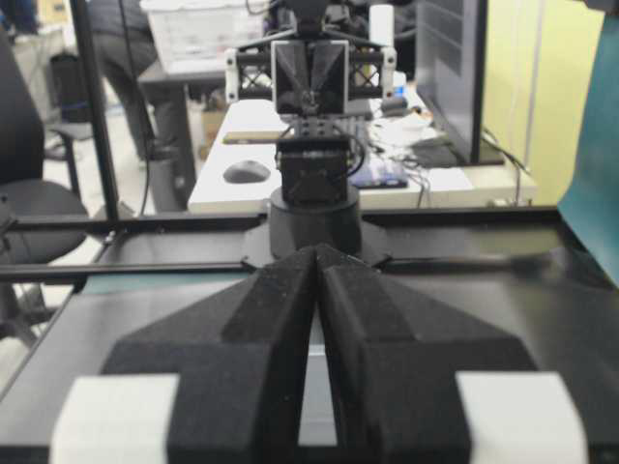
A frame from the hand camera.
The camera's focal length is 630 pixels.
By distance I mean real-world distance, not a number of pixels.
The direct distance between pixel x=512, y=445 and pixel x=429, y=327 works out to 2.5 cm.
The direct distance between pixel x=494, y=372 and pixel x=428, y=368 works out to 0.8 cm.
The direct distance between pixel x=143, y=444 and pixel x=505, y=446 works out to 4.1 cm.
